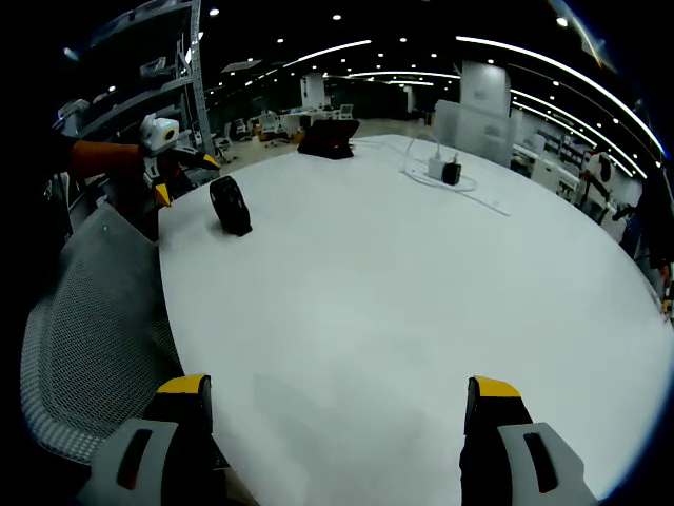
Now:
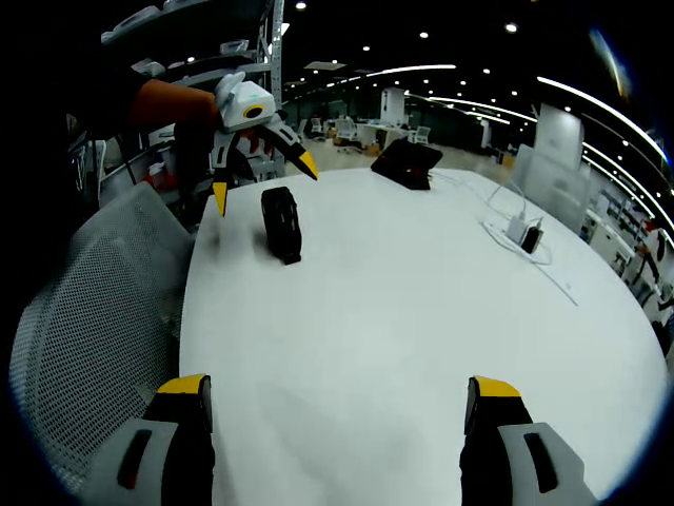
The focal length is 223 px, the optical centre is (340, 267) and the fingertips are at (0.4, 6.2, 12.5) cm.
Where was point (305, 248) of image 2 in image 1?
[253, 219]
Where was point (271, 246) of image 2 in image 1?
[224, 225]
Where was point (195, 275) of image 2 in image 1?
[167, 268]
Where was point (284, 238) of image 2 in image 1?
[235, 216]
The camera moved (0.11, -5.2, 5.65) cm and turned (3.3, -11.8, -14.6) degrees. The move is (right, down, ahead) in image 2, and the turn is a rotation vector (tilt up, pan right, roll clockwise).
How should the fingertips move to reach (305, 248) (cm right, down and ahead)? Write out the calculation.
Match in image 1: (253, 219)
Lens distortion: too large to triangulate
Depth ≈ 30.8 cm
Right of the camera = (x - centre x) × depth / focal length = (305 - 340) × 30.8 / 223 = -4.8 cm
Down from the camera = (y - centre y) × depth / focal length = (248 - 267) × 30.8 / 223 = -2.6 cm
From the fingertips = (right, down, depth) - fingertips = (-4.8, -2.6, 30.8) - (0.4, 6.2, 12.5) = (-5.2, -8.8, 18.3) cm
Between the fingers? no
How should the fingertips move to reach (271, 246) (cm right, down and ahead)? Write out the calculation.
Match in image 1: (224, 225)
Lens distortion: too large to triangulate
Depth ≈ 31.5 cm
Right of the camera ≈ -10.1 cm
Down from the camera ≈ -3.1 cm
From the fingertips = (right, down, depth) - fingertips = (-10.1, -3.1, 31.5) - (0.4, 6.2, 12.5) = (-10.5, -9.3, 19.0) cm
Between the fingers? no
